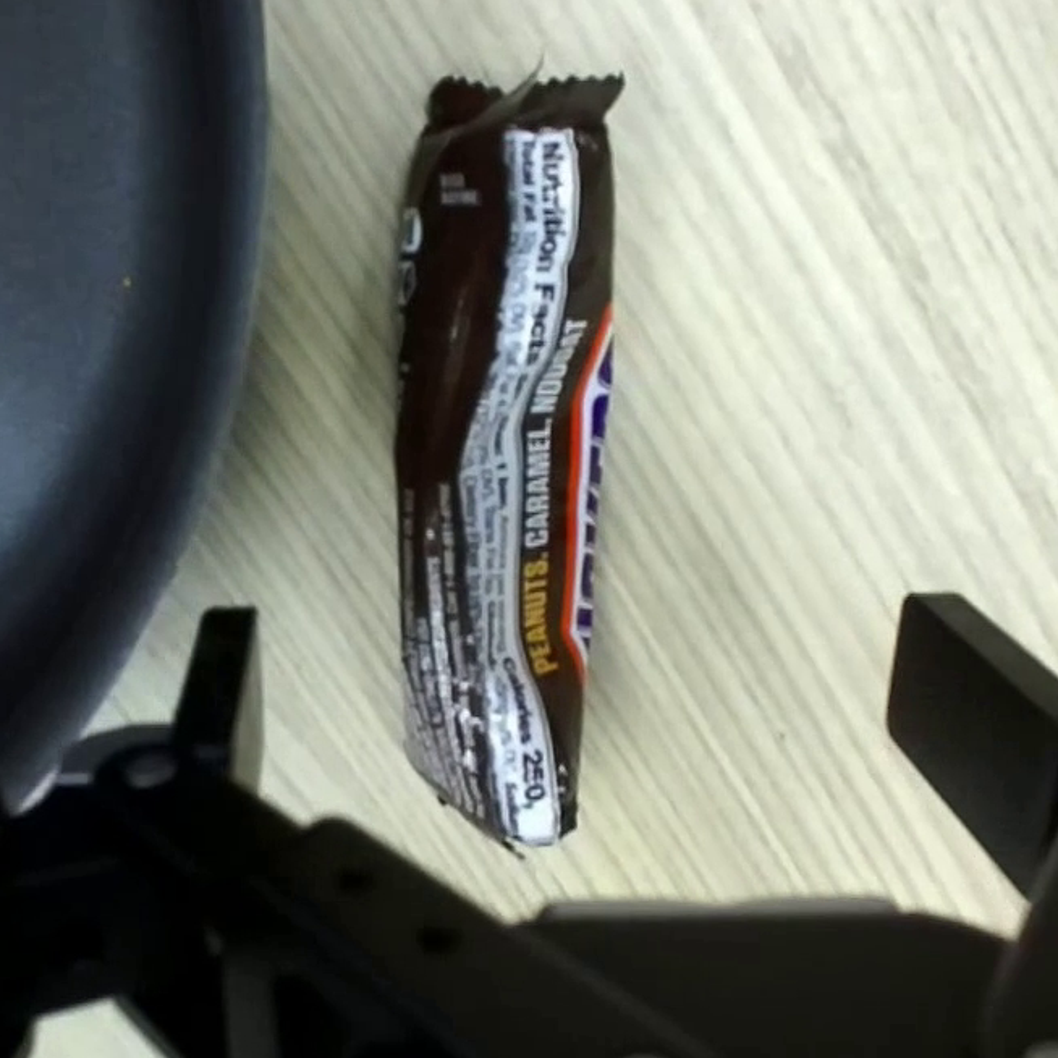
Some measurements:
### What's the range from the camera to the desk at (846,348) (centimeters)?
Approximately 19.9 cm.

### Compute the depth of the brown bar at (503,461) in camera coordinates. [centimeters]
Approximately 18.6 cm.

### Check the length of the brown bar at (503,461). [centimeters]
Approximately 11.7 cm.

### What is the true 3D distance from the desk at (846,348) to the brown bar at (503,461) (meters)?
Approximately 0.064 m.

